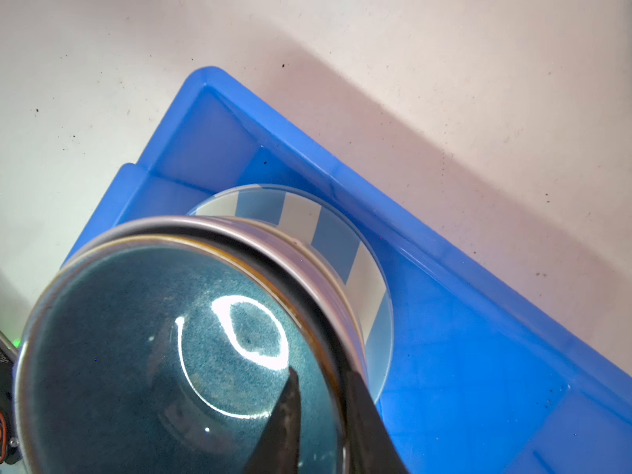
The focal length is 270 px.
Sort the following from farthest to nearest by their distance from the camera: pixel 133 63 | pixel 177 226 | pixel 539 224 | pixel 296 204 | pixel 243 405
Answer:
pixel 133 63 → pixel 539 224 → pixel 296 204 → pixel 243 405 → pixel 177 226

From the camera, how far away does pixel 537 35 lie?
0.725ft

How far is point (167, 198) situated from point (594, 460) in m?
0.339

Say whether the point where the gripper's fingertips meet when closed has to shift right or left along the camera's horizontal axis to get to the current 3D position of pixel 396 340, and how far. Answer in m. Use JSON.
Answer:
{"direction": "right", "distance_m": 0.070}

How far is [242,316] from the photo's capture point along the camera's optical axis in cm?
15.5

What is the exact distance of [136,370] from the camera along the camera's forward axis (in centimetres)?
14.7

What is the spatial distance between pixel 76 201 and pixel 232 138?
0.209 metres

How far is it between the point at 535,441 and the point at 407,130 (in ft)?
0.874

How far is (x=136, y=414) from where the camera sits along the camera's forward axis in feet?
0.476

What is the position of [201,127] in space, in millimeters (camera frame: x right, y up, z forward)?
(-78, 70, 182)

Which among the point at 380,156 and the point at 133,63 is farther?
the point at 133,63

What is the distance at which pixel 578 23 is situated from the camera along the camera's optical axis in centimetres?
21.6

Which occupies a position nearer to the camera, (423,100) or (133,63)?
(423,100)

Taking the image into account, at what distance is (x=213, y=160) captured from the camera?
0.690 ft

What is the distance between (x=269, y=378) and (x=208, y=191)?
0.148 m

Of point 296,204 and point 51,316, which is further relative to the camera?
point 296,204

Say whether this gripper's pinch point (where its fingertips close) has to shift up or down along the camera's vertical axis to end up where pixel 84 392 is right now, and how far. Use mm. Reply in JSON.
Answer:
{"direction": "down", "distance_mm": 20}

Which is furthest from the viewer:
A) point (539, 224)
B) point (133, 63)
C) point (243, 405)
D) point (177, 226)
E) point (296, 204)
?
point (133, 63)

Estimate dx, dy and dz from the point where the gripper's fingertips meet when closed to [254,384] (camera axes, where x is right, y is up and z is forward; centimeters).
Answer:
(-3.8, -3.2, 6.4)

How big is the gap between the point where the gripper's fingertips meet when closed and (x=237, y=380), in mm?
86

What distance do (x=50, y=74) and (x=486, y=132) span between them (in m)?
0.451

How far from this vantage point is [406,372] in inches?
9.20

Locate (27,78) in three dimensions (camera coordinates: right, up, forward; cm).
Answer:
(-31.9, 16.6, 30.2)

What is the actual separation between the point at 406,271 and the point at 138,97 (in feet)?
1.033

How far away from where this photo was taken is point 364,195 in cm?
14.8

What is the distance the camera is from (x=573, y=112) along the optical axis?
0.217 meters

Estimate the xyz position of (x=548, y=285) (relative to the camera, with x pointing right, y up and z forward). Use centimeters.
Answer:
(19.8, -3.8, 22.0)
